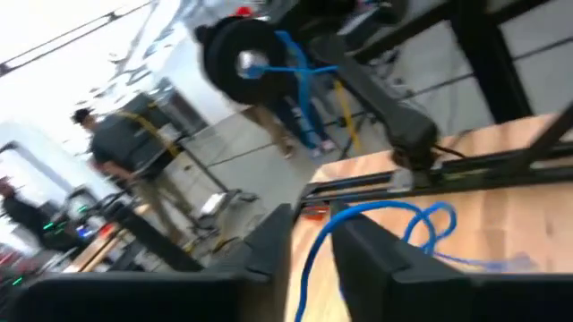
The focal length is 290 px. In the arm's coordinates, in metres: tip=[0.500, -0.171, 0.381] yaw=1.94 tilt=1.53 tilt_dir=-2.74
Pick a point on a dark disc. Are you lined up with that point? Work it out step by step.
Dark disc: at (247, 36)
Spot straight below the gripper: below the picture
Error right in the picture ≈ -0.003 m
Error up in the picture ≈ 0.178 m
Picture right, in the arm's axes = (cos(yaw), sin(yaw)) = (cos(1.94), sin(1.94)) = (-0.361, 0.933)
Picture up, in the arm's axes = (-sin(yaw), cos(yaw)) = (-0.933, -0.361)
Move = error right × picture right + error up × picture up = -0.003 × (-0.361, 0.933) + 0.178 × (-0.933, -0.361) = (-0.165, -0.067) m
New position = tip + move = (0.500, -0.171) + (-0.165, -0.067) = (0.335, -0.238) m
Length of the move = √((-0.165)² + (-0.067)²) = 0.178 m
Lined up (within 0.02 m)? 0.178 ≥ 0.02, so no
